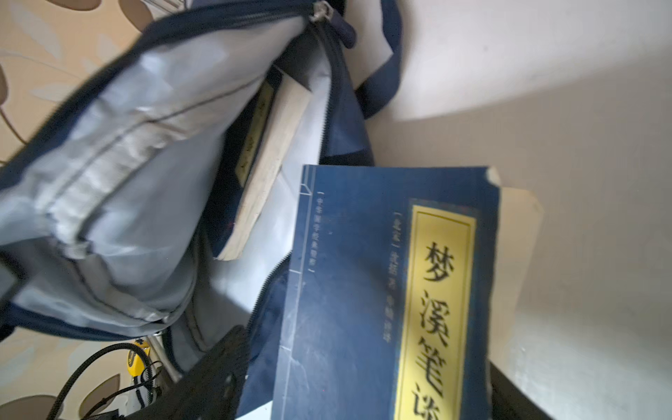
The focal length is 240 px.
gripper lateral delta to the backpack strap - 1.0 in to the right
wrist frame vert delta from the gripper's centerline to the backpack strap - 3.2 in up
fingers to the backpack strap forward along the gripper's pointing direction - 5.2 in
